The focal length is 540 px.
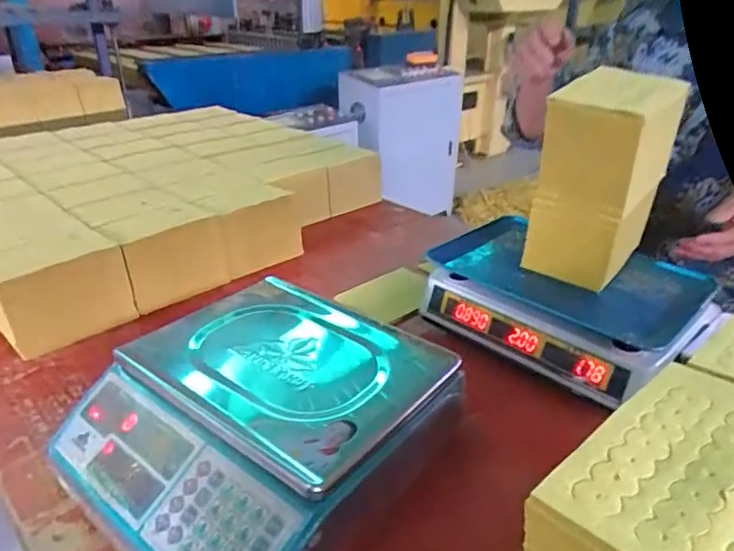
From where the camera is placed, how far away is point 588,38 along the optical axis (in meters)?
1.072

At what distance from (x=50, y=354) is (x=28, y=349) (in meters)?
0.032

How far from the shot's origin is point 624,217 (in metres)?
0.672

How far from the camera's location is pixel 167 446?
0.501 metres

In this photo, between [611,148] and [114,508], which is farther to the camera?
[611,148]

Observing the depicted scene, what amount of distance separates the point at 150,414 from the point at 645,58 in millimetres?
1031

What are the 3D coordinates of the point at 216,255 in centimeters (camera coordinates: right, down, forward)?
(-24.7, -3.3, 88.9)

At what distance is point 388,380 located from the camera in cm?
54.1

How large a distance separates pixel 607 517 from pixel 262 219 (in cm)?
75.4

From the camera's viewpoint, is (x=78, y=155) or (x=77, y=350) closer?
(x=77, y=350)

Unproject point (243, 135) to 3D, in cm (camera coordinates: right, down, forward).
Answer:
(-32.0, -36.1, 140.5)

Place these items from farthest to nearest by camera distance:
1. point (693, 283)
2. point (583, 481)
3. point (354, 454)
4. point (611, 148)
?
point (693, 283)
point (611, 148)
point (354, 454)
point (583, 481)

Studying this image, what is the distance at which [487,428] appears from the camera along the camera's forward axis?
2.170 feet

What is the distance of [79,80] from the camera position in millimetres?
2212

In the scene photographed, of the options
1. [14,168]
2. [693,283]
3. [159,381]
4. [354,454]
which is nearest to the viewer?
[354,454]

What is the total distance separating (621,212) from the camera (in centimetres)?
66.5

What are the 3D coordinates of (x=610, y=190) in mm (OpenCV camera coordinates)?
(299, -105, 667)

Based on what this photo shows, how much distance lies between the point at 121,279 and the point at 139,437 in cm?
31.5

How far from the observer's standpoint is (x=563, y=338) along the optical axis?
0.664 meters

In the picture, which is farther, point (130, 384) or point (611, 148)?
point (611, 148)

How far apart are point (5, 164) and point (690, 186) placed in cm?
127.7

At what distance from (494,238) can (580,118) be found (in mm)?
267

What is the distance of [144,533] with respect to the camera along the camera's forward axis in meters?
0.454
